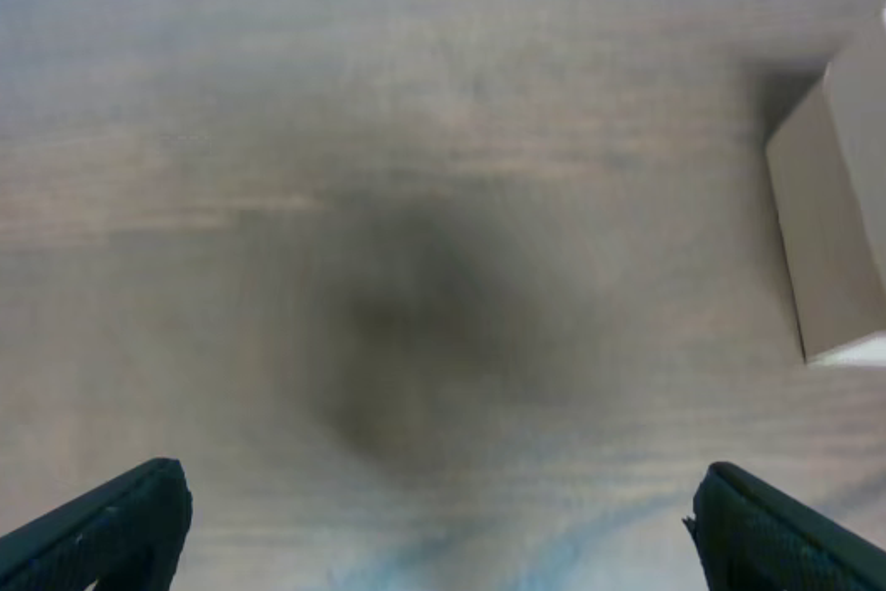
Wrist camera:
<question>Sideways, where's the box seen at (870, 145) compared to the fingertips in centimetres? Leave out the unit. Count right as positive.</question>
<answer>18.9</answer>
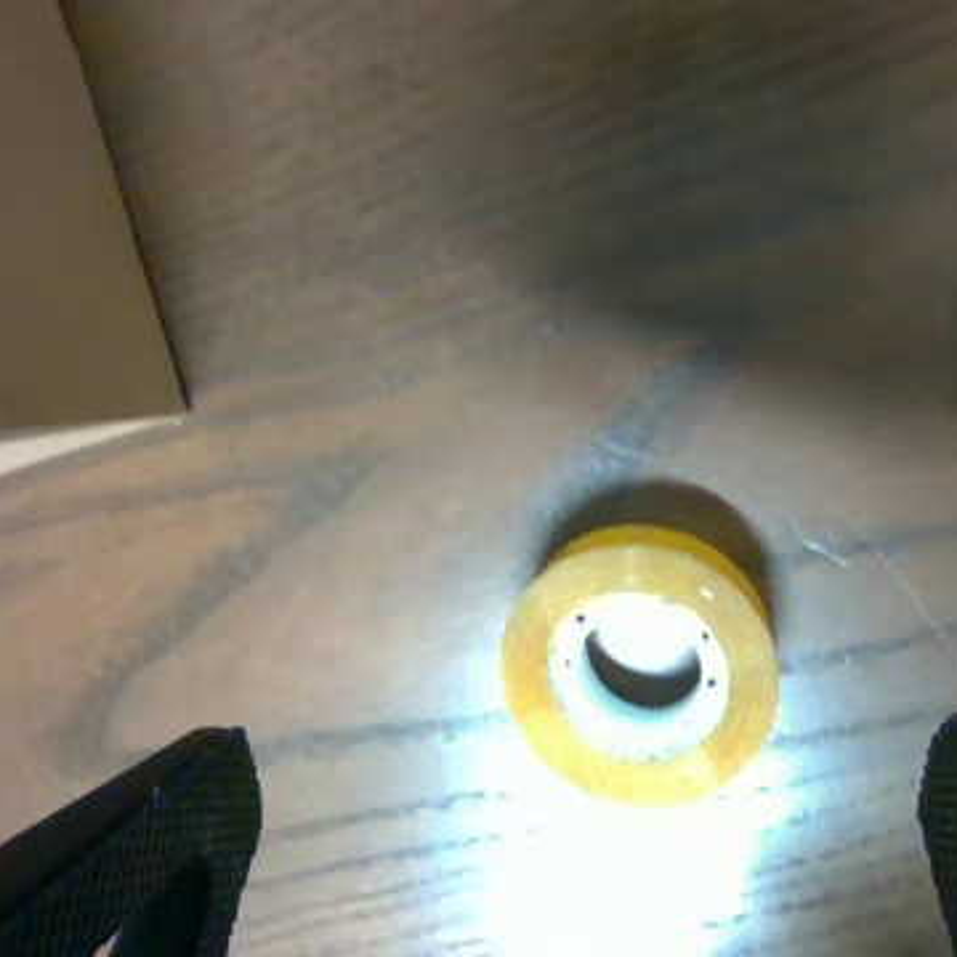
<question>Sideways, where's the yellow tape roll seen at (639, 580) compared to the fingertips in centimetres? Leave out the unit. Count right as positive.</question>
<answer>1.1</answer>
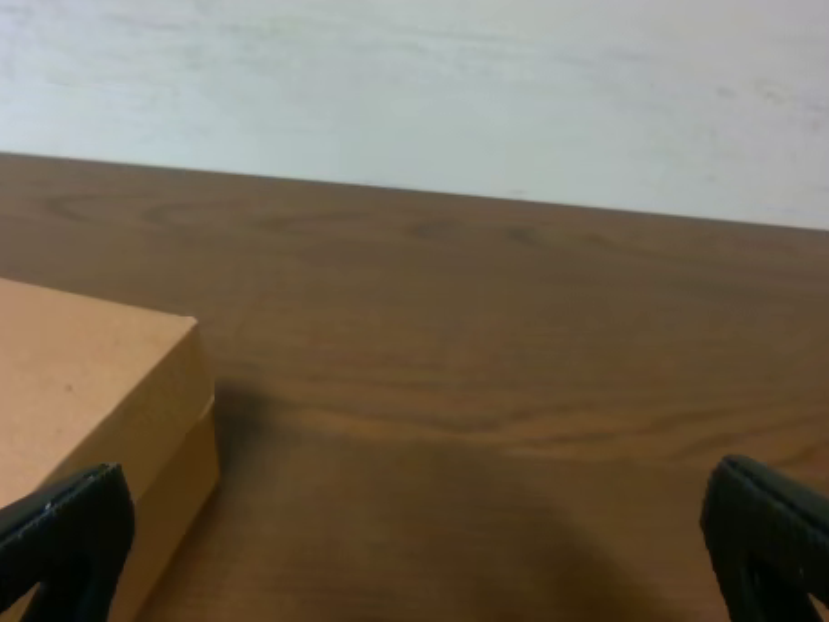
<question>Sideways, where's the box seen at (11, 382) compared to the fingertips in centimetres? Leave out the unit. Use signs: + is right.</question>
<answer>-13.7</answer>
